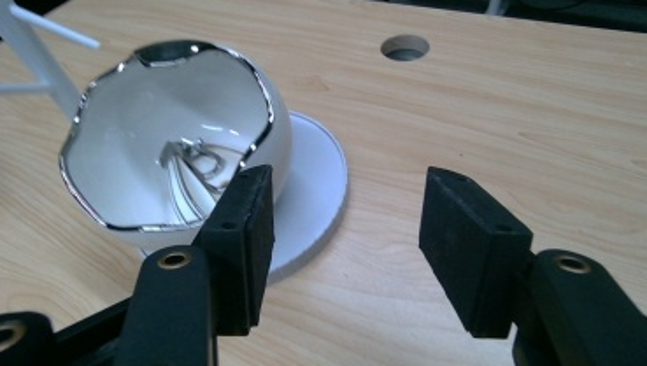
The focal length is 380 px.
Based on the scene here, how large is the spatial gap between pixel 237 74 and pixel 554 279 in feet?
0.69

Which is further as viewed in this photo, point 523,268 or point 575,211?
point 575,211

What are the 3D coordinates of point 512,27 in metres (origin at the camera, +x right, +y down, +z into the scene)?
(0.196, -0.161, 0.395)

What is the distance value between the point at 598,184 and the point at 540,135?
0.06m

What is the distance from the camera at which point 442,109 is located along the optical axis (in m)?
0.33

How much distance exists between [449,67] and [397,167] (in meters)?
0.14

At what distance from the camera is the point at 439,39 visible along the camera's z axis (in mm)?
397

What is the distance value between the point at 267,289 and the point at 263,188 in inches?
6.58

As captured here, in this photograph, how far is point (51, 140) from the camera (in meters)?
0.37

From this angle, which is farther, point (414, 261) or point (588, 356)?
point (414, 261)

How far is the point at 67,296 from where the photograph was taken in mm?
261

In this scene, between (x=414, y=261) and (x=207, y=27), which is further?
(x=207, y=27)

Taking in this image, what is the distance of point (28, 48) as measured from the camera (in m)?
0.26

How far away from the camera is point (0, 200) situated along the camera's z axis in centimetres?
32.9

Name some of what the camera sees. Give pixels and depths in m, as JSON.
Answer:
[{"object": "silver-rimmed bowl", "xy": [163, 140], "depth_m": 0.279}]

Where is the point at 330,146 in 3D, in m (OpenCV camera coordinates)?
(0.005, -0.029, 0.301)

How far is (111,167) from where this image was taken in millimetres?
257

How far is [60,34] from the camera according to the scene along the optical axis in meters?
0.25
